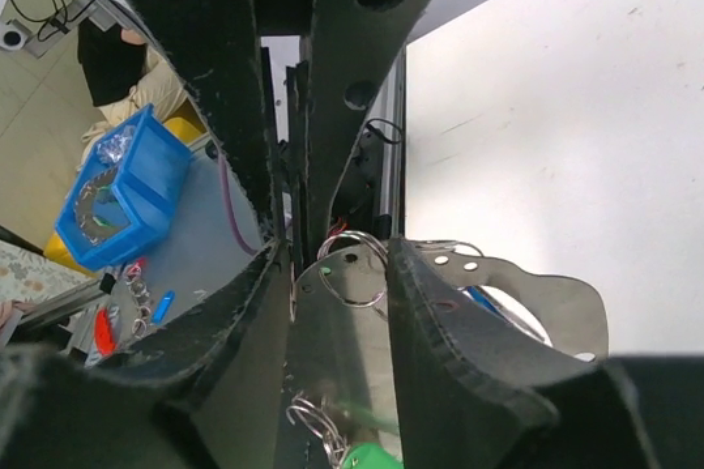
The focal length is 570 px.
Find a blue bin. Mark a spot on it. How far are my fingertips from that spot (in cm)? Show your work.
Where the fingertips would meet: at (338, 248), depth ~ 14.9 cm
Blue bin: at (156, 162), depth ~ 90.9 cm
Ahead = object depth - fingertip depth = 90.9 - 14.9 = 76.0 cm
Right of the fingertips ~ -30.0 cm
Down from the fingertips ~ -4.8 cm
Total distance = sqrt(ahead**2 + right**2 + down**2) = sqrt(76.0**2 + (-30.0)**2 + (-4.8)**2) = 81.8 cm
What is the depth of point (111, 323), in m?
0.798
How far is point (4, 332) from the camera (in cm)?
94.6
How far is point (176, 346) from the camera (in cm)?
7.8
